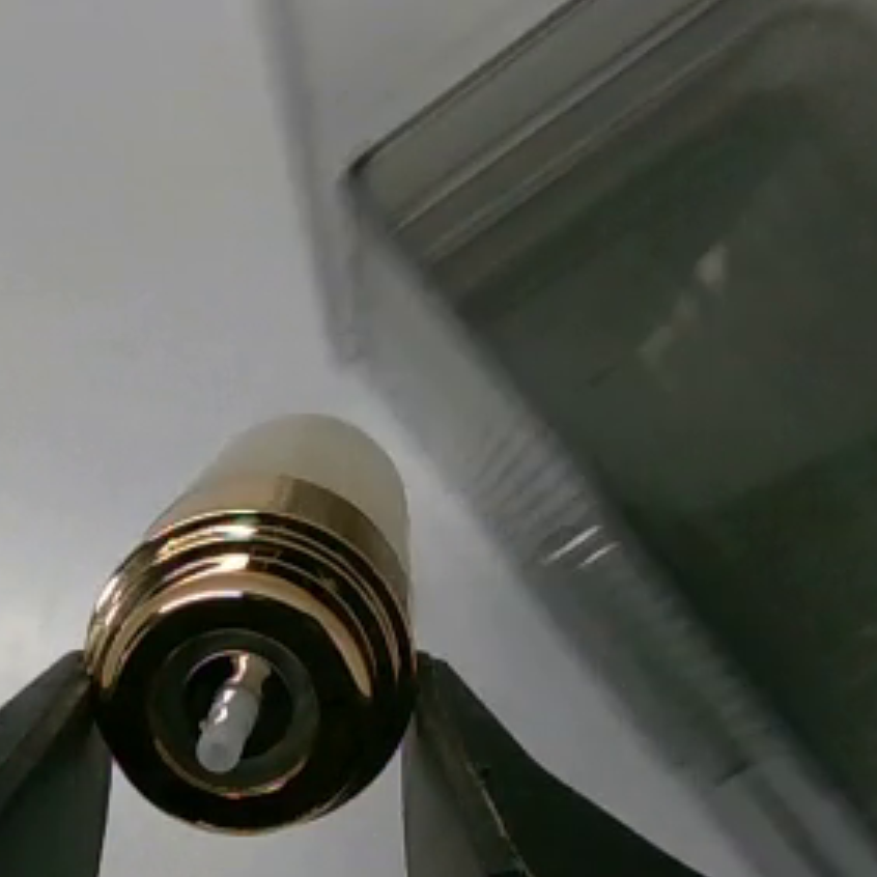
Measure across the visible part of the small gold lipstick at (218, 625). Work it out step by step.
Real size ≈ 3.7 cm
Endpoints: (87, 630), (411, 619)
Apparent size = √((411 − 87)² + (630 − 619)²) = 324 px
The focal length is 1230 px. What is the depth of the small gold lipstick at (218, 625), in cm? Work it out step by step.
Distance = focal length × real size / apparent size = 1230 × 3.7 / 324 = 14.0 cm
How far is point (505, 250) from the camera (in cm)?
40.4
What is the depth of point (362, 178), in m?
0.253
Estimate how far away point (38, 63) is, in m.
0.424
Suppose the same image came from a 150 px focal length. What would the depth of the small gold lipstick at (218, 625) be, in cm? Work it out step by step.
Distance = focal length × real size / apparent size = 150 × 3.7 / 324 = 1.7 cm
